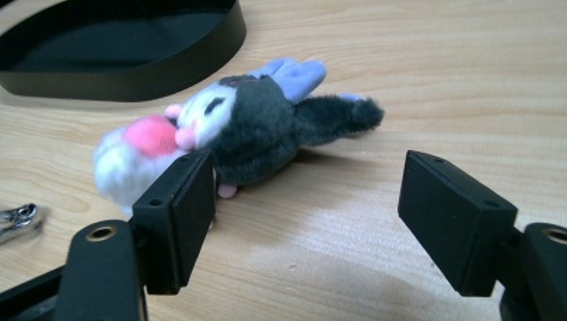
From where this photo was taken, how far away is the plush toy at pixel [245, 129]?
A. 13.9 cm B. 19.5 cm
A. 13.9 cm
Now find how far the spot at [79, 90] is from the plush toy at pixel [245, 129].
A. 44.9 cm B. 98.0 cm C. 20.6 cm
C. 20.6 cm
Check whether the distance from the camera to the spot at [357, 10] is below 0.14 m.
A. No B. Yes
A. No
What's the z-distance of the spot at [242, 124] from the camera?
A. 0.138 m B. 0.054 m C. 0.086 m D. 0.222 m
A. 0.138 m
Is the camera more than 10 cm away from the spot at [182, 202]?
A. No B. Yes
A. No
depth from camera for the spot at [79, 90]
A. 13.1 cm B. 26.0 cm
B. 26.0 cm
